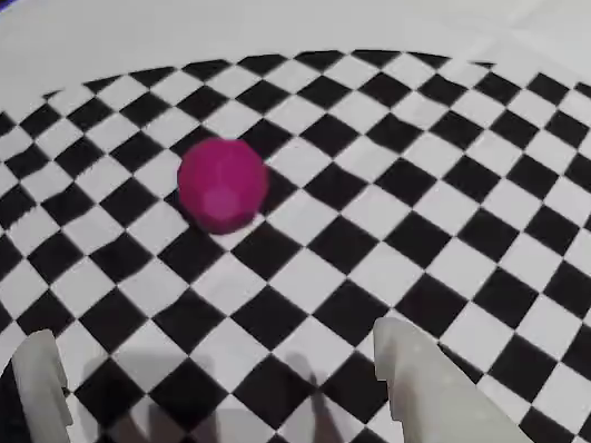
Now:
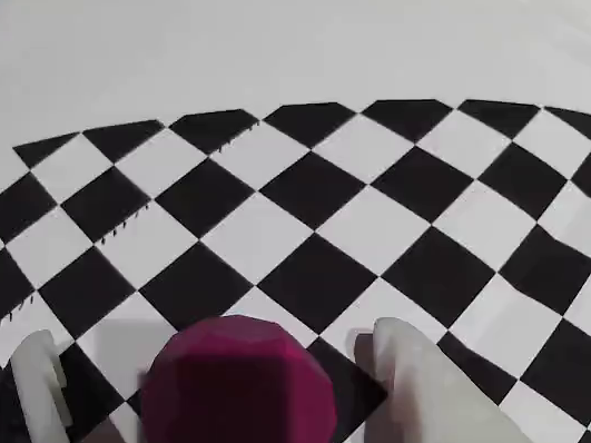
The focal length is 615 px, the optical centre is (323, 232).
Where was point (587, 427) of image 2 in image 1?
[411, 210]
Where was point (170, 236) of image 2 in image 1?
[184, 124]
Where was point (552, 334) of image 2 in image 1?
[393, 165]
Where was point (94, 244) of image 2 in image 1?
[140, 131]
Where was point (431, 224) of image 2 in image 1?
[327, 113]
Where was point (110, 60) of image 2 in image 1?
[139, 34]
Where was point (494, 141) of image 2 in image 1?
[370, 72]
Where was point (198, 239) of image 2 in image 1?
[200, 125]
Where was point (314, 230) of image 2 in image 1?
[263, 118]
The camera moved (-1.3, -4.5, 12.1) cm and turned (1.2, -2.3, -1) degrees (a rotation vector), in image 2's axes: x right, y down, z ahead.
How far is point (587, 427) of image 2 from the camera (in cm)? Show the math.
Same point in image 1: (411, 210)
Lens distortion: too large to triangulate
Estimated depth ≈ 11.4 cm
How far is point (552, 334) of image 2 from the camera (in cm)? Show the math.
Same point in image 1: (393, 165)
Lens distortion: too large to triangulate
Estimated depth ≈ 12.9 cm
